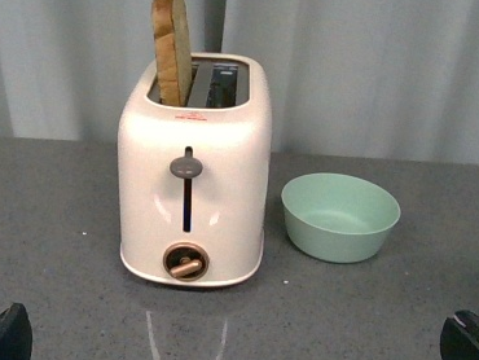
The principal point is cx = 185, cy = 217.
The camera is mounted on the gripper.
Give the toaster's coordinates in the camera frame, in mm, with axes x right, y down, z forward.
(6, -42, 384)

